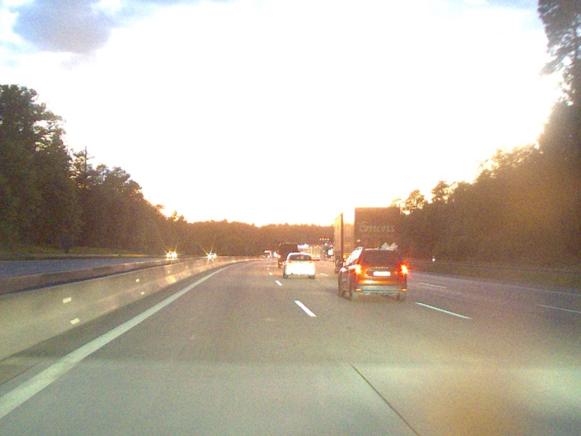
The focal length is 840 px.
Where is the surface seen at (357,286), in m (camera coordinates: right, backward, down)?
(2.04, -25.67, 1.98)

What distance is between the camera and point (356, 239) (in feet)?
152

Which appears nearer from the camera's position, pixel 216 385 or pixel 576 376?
pixel 216 385

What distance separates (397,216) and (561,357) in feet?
110

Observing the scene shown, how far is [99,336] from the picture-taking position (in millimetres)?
14972

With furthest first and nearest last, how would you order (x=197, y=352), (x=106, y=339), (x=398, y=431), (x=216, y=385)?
(x=106, y=339), (x=197, y=352), (x=216, y=385), (x=398, y=431)

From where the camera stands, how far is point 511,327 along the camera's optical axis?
18.3 meters

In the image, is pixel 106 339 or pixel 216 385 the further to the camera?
pixel 106 339

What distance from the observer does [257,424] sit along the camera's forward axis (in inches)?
296

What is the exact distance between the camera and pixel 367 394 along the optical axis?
30.5 feet

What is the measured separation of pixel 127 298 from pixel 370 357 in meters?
12.5

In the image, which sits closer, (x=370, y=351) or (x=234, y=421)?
(x=234, y=421)

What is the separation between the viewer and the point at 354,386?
32.2 feet

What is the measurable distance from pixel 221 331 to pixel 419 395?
25.0 feet

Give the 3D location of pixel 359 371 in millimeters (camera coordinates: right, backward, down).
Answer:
(906, -11026, 1932)

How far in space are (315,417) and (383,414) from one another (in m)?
0.67

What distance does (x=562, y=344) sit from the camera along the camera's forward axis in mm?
14995

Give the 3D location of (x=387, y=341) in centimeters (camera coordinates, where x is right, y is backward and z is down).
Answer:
(173, -1499, 210)

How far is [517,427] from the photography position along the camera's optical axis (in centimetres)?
770

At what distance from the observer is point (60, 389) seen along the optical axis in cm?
927

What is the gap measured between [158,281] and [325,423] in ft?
82.7

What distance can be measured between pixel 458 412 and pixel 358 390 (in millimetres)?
1539

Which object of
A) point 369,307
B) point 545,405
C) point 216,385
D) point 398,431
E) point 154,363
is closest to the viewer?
point 398,431
